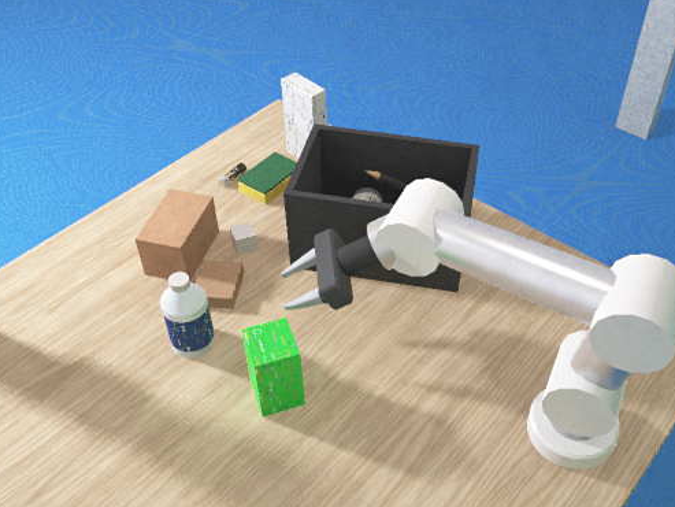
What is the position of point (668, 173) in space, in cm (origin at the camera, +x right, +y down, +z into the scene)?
(110.2, -26.8, 255.6)

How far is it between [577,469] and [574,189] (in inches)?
61.23

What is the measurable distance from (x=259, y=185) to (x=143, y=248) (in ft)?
0.90

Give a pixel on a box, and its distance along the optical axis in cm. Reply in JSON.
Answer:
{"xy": [221, 282], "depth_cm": 135.1}

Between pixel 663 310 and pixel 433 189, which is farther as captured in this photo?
pixel 433 189

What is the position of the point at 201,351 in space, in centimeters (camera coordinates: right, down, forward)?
(-21.4, 15.6, 126.9)

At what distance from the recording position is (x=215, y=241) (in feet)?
4.80

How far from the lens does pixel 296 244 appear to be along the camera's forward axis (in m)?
1.37

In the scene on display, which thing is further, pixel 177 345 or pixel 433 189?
pixel 177 345

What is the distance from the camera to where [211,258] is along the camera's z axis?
1.43 m

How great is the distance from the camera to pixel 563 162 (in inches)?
102.65

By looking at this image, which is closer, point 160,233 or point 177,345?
point 177,345

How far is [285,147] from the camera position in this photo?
5.461 ft

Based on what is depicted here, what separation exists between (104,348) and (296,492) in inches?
16.18

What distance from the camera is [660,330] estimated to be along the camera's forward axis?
2.863ft

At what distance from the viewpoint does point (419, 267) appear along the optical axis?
1.14m

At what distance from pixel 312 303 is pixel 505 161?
1.60 metres

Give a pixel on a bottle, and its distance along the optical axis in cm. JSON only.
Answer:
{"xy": [188, 317], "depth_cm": 120.6}

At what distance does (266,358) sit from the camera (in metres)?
1.11
